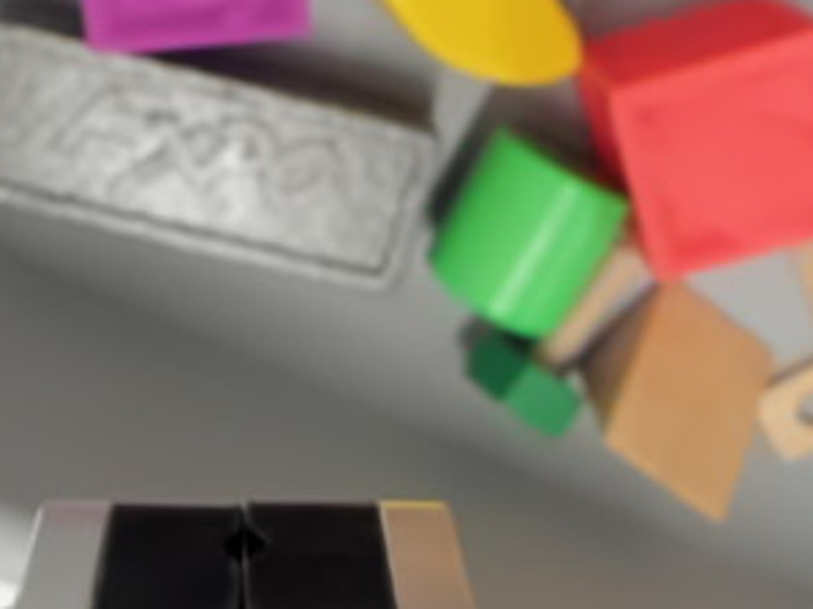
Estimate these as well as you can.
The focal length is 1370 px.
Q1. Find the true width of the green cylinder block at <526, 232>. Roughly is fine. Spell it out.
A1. four centimetres

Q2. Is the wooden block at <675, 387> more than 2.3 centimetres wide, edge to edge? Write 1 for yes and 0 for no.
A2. 1

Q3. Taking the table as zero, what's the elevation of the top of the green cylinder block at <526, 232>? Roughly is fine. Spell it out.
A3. four centimetres

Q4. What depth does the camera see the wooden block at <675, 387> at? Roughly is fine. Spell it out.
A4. forty centimetres

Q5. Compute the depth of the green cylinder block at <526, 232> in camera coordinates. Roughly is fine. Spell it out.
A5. thirty-seven centimetres

